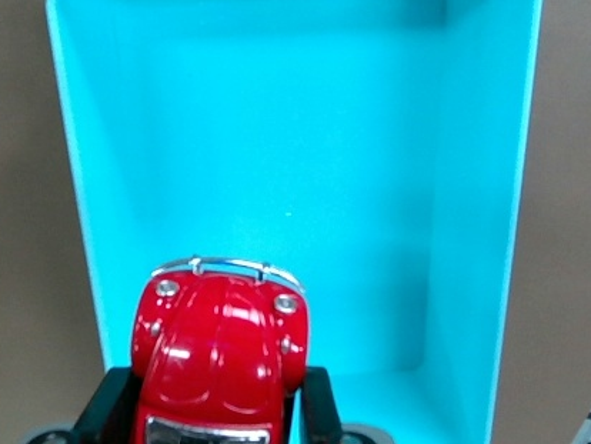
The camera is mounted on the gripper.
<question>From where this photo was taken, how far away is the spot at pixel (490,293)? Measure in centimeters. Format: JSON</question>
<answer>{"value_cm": 35.3}</answer>
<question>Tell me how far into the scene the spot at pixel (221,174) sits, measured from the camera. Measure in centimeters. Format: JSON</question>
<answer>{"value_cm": 39.2}</answer>
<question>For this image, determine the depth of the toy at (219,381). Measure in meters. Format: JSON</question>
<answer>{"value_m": 0.130}</answer>
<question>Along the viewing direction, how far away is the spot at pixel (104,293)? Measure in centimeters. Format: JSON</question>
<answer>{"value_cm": 31.1}</answer>
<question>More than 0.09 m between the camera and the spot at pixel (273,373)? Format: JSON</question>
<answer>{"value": true}</answer>
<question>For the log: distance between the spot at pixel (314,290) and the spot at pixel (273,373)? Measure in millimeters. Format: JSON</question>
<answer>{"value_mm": 302}</answer>
